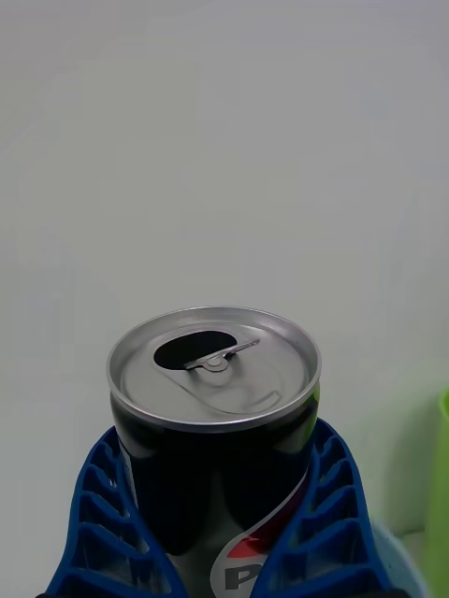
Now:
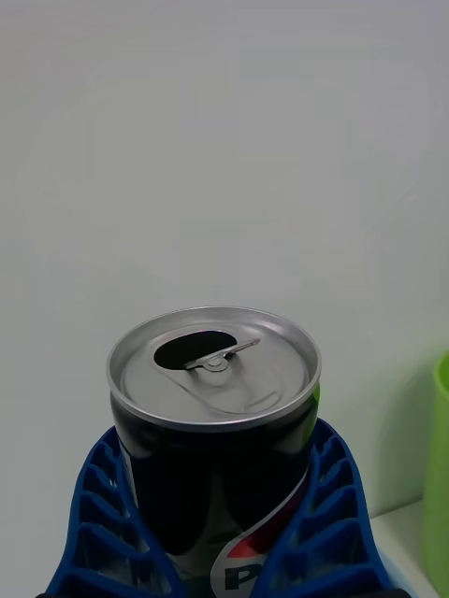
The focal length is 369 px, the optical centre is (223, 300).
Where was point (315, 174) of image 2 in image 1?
[348, 223]
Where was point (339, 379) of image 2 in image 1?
[356, 400]
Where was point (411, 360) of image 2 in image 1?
[422, 390]
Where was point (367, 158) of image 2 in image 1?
[391, 213]
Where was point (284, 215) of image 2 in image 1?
[320, 254]
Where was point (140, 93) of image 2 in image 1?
[217, 152]
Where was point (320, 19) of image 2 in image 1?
[360, 106]
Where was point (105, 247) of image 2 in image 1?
[175, 266]
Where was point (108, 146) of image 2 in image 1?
[188, 189]
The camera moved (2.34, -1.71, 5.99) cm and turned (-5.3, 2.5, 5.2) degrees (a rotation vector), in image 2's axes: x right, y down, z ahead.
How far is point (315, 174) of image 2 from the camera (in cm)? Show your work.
Same point in image 1: (348, 223)
Lens distortion: small
Without the rotation = (348, 223) rotated by (5.3, -2.5, -5.2) degrees = (324, 177)
Disparity in x = 324 − 315 = 9 px, too small to triangulate
Depth by eye ≈ 28.3 cm
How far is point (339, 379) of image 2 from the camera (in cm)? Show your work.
Same point in image 1: (356, 400)
Lens distortion: small
Without the rotation = (356, 400) rotated by (5.3, -2.5, -5.2) degrees = (342, 352)
Disparity in y = 352 − 379 = -27 px
Pixels from centre = 352 − 300 = 52 px
Depth = (focal length × move down − pixels from centre × move ahead) ÷ disparity = (369 × (-1.71) − 52 × 5.99) ÷ (-27) = (-630.99 − 311.48) ÷ (-27) = -942.47 ÷ (-27) = 34.9 cm
